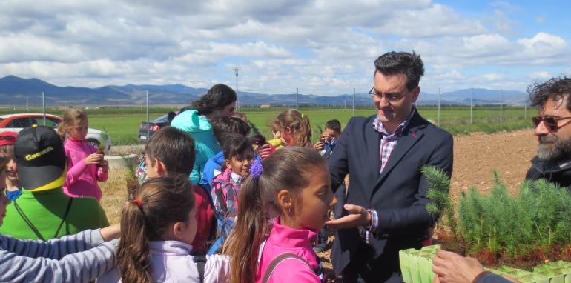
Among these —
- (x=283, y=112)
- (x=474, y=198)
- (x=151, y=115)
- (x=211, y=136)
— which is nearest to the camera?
(x=474, y=198)

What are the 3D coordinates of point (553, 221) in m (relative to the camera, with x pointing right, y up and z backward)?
(1.38, -0.41, -2.45)

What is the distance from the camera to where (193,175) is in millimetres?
4663

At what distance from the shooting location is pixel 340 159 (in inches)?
125

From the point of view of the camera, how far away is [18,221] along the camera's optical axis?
8.29 ft

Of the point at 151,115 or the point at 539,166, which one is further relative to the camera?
the point at 151,115

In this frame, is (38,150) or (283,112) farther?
(283,112)

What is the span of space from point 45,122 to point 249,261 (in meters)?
14.3

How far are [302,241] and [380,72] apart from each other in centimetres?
133

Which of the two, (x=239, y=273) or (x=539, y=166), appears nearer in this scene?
(x=239, y=273)

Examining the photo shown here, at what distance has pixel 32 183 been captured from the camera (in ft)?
8.51

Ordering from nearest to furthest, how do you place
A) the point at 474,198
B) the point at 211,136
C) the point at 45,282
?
1. the point at 45,282
2. the point at 474,198
3. the point at 211,136

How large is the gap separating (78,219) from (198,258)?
2.75 ft

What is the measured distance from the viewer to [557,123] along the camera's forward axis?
2833 millimetres

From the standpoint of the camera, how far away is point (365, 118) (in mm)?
3204

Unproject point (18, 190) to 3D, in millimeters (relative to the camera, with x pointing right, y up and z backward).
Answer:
(-1990, -362, -3503)

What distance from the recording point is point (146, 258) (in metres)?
2.07

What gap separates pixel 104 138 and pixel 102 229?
4488mm

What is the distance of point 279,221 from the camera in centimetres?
215

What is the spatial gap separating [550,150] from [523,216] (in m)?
0.57

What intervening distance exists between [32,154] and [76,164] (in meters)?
2.32

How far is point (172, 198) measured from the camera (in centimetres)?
218

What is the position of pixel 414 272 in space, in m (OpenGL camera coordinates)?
(0.65, -0.66, -2.37)
